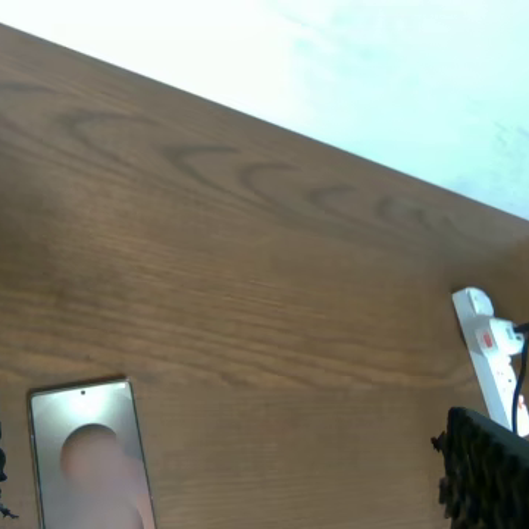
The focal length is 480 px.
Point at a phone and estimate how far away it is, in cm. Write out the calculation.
Pixel: (91, 482)
Endpoints: (36, 465), (141, 452)
Size in the image = √((141 - 36)² + (465 - 452)²) = 106 px
True size ≈ 7.5 cm
Distance from the camera = focal length × true size / size in the image = 480 × 7.5 / 106 = 34.0 cm
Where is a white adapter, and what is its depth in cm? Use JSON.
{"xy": [492, 340], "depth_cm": 63.0}
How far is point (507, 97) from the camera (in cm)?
65.7
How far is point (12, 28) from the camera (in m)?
0.48
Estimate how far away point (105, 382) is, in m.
0.38
